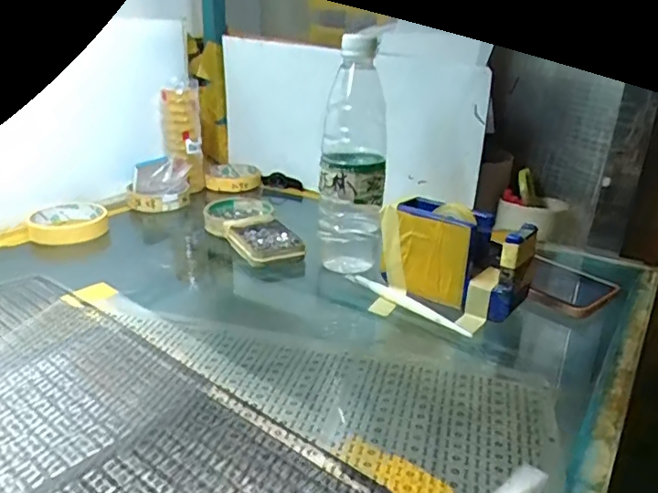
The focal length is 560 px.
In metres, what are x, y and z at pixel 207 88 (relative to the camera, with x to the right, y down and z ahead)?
(-0.196, -0.257, 0.906)

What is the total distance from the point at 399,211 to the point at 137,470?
315mm

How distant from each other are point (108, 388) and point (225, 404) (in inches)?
3.29

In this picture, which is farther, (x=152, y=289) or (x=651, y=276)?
(x=152, y=289)

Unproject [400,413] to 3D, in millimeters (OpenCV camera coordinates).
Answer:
(46, 108, 362)

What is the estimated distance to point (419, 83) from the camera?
738 mm

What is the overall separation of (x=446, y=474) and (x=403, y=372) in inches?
3.75

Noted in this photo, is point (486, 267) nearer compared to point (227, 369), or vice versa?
point (227, 369)

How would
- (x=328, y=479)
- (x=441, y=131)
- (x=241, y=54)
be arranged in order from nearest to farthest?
(x=328, y=479) → (x=441, y=131) → (x=241, y=54)

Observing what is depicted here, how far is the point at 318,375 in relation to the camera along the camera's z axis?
1.313ft

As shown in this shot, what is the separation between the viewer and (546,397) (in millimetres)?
380

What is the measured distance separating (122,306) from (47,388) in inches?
4.70

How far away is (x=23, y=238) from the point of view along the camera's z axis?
2.097ft

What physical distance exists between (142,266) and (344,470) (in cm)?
60.6

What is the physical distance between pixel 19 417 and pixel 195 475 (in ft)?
0.42

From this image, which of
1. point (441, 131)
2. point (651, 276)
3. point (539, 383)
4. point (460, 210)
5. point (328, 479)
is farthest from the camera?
point (441, 131)

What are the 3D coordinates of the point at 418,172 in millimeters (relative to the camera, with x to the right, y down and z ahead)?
(125, -105, 787)

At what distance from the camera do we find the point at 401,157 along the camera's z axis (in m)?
0.79

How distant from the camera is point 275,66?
76.3cm

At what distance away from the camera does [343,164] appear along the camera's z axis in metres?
0.54

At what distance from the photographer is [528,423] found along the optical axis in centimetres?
35.3

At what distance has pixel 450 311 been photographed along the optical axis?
20.24 inches
